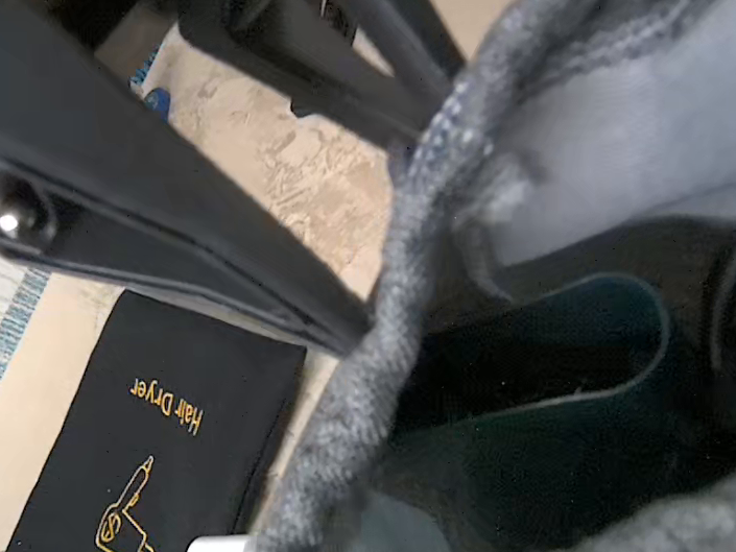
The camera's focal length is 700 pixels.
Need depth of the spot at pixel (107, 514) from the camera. ~17.0 inches
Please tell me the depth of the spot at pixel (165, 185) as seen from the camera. ~4.1 inches
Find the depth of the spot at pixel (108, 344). ~19.7 inches
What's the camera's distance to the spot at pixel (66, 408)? ~20.6 inches
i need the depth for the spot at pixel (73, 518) ~17.4 inches
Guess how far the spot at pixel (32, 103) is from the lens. ~3.9 inches
